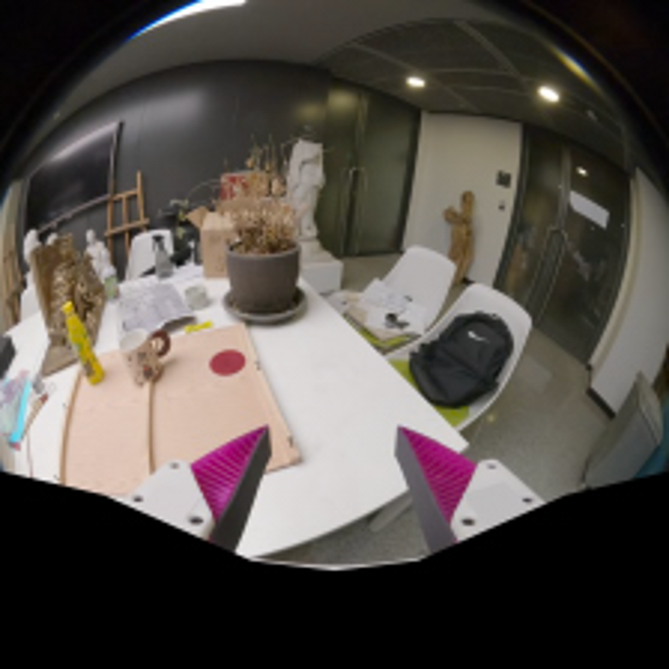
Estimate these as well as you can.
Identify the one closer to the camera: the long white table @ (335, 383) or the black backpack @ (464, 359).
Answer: long white table
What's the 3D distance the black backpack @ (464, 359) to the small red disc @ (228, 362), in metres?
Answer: 0.84
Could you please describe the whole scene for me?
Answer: A white table in a room with dark walls holds a potted plant, a mug, a yellow bottle and a light tan board with a red circle on it. White chairs stand beside the table, one with a black bag on it, and pale statues and glass doors can be seen behind. Two gripper fingers with magenta inner surfaces reach in from the bottom of the view.
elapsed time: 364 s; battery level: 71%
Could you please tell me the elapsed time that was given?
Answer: The elapsed time given is 364 s.
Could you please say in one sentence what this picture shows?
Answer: It shows a fisheye view of a cluttered white table in an art-studio-like room, with a gripper's two fingers in the foreground.
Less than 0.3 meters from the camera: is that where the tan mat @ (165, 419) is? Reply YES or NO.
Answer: NO
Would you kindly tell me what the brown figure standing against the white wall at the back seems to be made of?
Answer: It seems to be made of wood.
